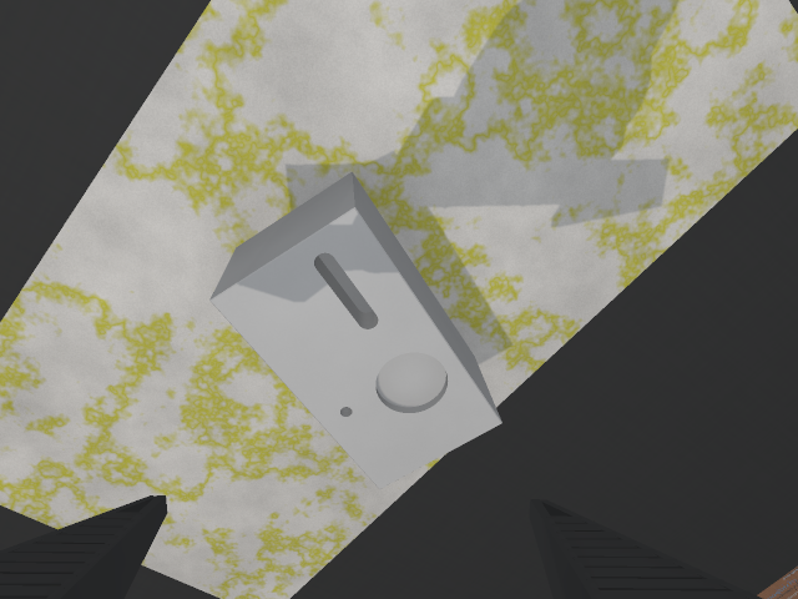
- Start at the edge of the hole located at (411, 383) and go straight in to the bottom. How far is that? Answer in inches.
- 0.2 inches
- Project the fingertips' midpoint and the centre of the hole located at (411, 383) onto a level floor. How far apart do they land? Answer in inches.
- 1.6 inches
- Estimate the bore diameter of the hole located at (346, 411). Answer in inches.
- 0.2 inches
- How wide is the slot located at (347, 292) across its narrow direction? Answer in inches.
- 0.3 inches
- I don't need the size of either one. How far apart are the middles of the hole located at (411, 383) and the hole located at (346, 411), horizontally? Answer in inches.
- 1.3 inches
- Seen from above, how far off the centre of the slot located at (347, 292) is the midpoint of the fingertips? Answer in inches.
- 0.6 inches
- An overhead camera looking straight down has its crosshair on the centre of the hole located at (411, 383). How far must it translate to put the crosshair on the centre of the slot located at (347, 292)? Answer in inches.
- 2.1 inches
